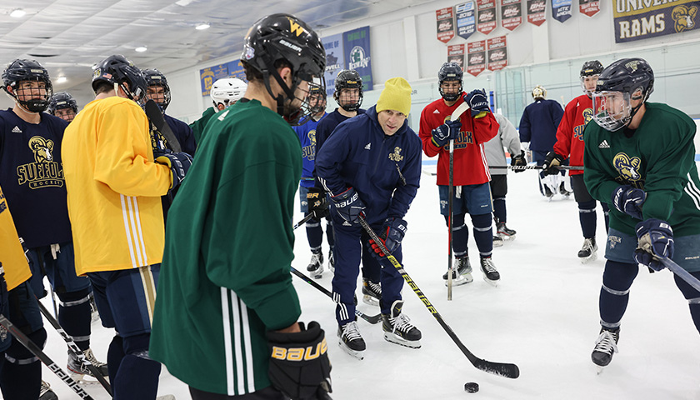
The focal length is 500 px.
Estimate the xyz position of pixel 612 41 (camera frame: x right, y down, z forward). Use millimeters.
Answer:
(4494, -2722, 8641)

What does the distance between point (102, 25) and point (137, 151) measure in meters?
10.6

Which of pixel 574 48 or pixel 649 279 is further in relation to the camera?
pixel 574 48

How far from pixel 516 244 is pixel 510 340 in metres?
1.98

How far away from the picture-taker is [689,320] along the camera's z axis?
252 cm

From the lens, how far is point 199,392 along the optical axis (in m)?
1.03

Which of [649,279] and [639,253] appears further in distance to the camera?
[649,279]

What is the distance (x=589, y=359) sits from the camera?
2.22 meters

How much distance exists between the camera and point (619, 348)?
2297mm

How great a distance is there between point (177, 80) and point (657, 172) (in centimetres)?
1835

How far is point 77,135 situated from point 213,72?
15743 mm

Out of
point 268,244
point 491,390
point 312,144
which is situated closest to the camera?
point 268,244

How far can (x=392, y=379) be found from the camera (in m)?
2.20

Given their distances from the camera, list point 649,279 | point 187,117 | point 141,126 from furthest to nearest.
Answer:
point 187,117
point 649,279
point 141,126

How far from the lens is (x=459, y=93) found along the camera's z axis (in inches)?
130

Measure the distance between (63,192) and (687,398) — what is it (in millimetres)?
2762

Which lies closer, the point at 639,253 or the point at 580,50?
the point at 639,253

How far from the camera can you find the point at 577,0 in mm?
8938

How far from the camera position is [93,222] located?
164 centimetres

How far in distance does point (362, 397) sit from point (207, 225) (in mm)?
1397

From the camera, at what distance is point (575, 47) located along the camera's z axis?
9156mm

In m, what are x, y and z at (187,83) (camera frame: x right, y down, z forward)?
(-5.71, -4.10, 17.77)

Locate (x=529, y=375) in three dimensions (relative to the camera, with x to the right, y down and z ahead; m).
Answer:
(0.75, 0.74, 2.11)
